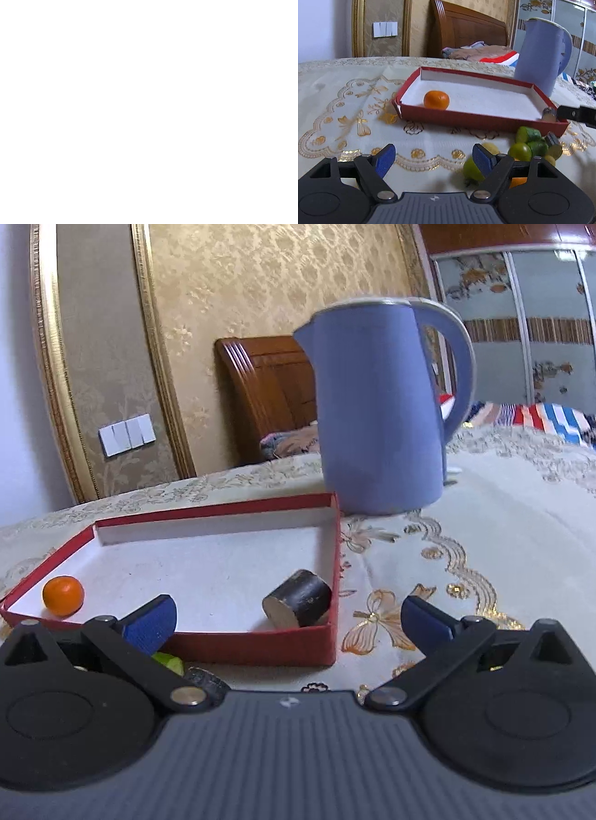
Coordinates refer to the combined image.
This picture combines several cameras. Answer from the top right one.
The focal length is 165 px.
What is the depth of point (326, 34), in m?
0.69
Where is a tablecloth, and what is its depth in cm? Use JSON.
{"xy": [326, 102], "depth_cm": 28.9}
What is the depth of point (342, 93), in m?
0.33
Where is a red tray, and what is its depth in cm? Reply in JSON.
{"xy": [480, 117], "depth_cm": 24.2}
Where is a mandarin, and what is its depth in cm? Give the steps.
Pixel: (436, 99)
Opposite edges: (423, 98), (449, 101)
Size in pixels = sqrt((449 - 423)^2 + (101 - 98)^2) = 26 px
Real size ≈ 4.5 cm
Depth = focal length * real size / size in pixels = 165 * 4.5 / 26 = 28.6 cm
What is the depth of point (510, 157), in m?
0.09
